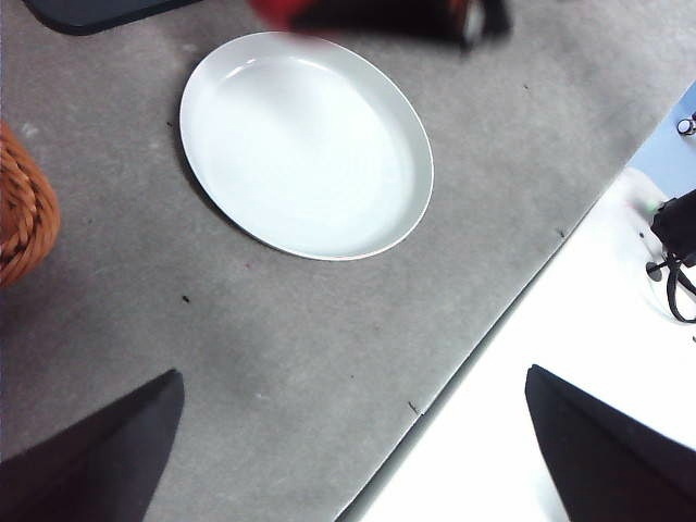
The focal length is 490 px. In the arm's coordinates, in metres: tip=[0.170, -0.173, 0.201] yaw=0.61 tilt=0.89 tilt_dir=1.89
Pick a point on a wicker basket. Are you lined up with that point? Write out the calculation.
Wicker basket: at (29, 214)
Spot straight below the gripper: (251, 459)
Gap right in the picture ≈ -0.116 m
Gap up in the picture ≈ 0.091 m
Picture right, in the arm's axes = (cos(yaw), sin(yaw)) = (cos(0.61), sin(0.61)) = (0.820, 0.573)
Picture up, in the arm's axes = (-sin(yaw), cos(yaw)) = (-0.573, 0.820)
Move = gap right × picture right + gap up × picture up = -0.116 × (0.820, 0.573) + 0.091 × (-0.573, 0.820) = (-0.147, 0.008) m
New position = tip + move = (0.170, -0.173) + (-0.147, 0.008) = (0.023, -0.165) m
Length of the move = √((-0.147)² + 0.008²) = 0.147 m
Lined up (within 0.02 m)? 0.147 ≥ 0.02, so no
